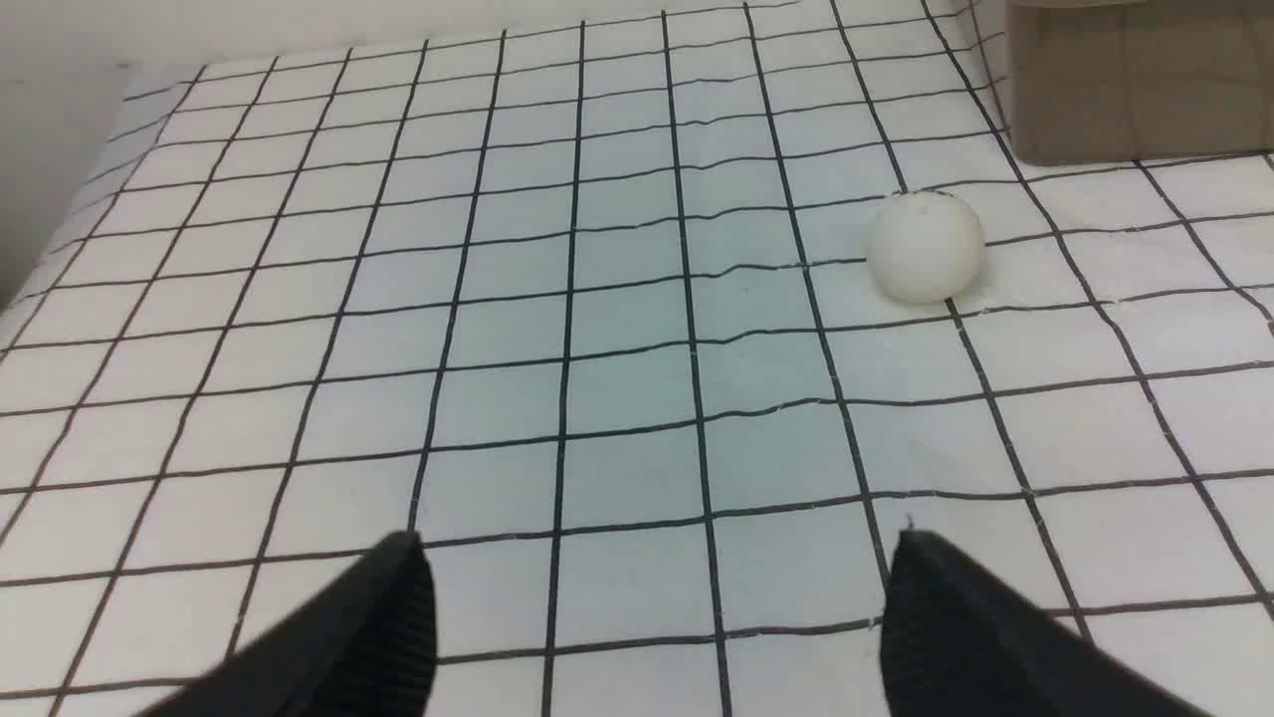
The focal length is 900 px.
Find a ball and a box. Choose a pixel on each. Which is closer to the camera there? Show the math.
Ball: pixel (927, 247), depth ~ 31.1 cm
Box: pixel (1136, 89), depth ~ 34.3 cm
Comparison: 31.1 < 34.3
Closer: ball
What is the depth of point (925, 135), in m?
0.414
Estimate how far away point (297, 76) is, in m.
0.541
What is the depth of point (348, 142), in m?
0.477
